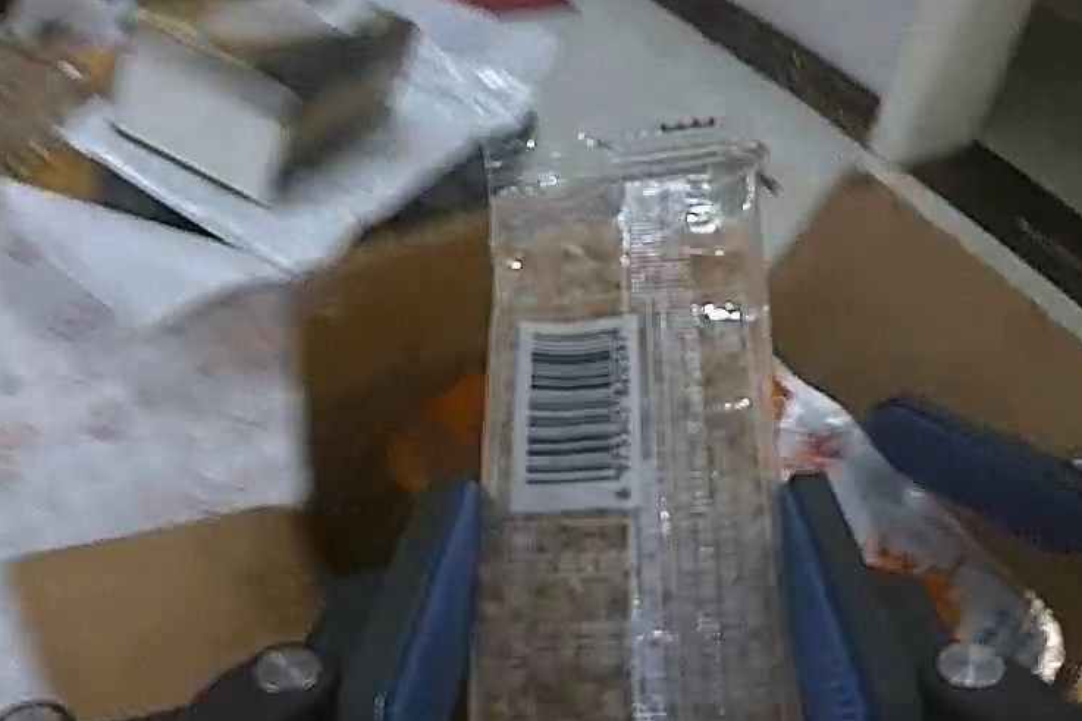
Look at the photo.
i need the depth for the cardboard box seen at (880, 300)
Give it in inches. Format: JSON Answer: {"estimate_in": 10}
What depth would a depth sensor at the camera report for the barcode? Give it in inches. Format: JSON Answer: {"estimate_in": 5}
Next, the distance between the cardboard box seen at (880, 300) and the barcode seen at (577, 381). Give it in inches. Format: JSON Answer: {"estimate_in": 6}
